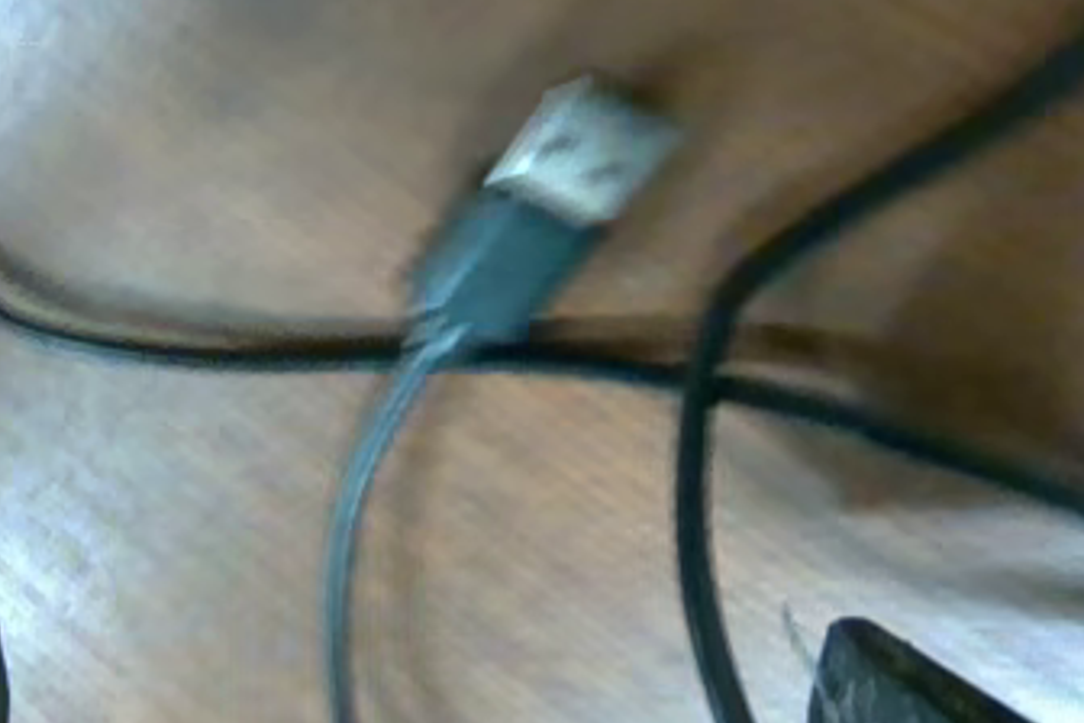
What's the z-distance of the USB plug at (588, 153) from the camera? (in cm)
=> The depth is 11.0 cm.
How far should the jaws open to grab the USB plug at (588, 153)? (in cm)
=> About 1.3 cm across.
